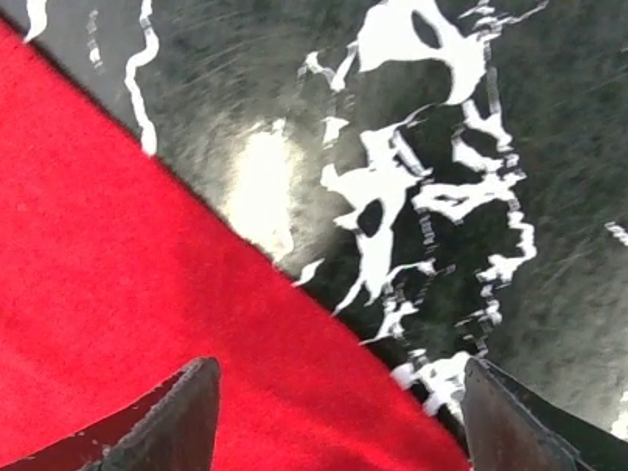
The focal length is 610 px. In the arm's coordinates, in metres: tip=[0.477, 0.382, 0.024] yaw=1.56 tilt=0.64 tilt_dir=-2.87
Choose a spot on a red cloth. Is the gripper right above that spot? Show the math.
Red cloth: pixel (33, 275)
Going straight down, the gripper lands at: (343, 360)
Gap right in the image ≈ -0.086 m
Gap up in the image ≈ 0.019 m
Image right, in the arm's axes = (cos(yaw), sin(yaw)) = (cos(1.56), sin(1.56)) = (0.011, 1.000)
Image up, in the arm's axes = (-sin(yaw), cos(yaw)) = (-1.000, 0.011)
Move = gap right * image right + gap up * image up = -0.086 * (0.011, 1.000) + 0.019 * (-1.000, 0.011) = (-0.020, -0.086) m
Goal = tip + move = (0.477, 0.382) + (-0.020, -0.086) = (0.457, 0.296) m
Distance to move = sqrt((-0.020)^2 + (-0.086)^2) = 0.088 m
Lined up (within 0.02 m)? 0.088 >= 0.02, so no
